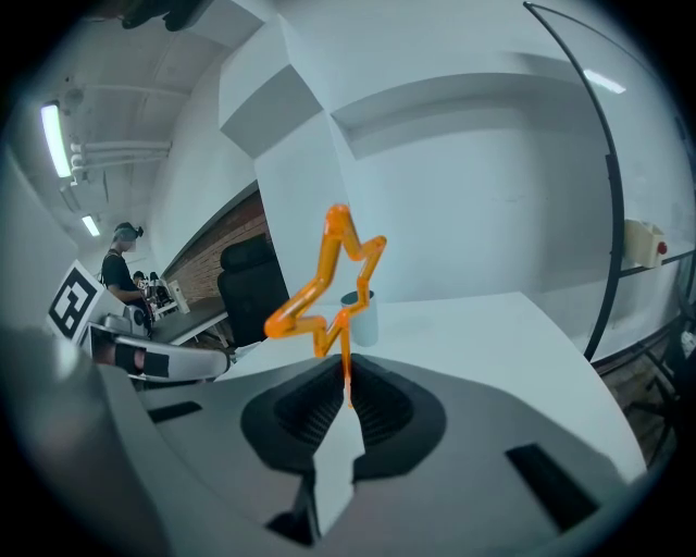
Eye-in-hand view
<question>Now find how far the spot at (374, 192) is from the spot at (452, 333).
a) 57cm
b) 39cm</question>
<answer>a</answer>
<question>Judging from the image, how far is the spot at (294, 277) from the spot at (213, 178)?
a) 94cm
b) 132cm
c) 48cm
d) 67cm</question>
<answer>a</answer>
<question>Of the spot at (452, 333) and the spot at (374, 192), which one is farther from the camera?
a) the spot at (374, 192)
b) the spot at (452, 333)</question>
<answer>a</answer>
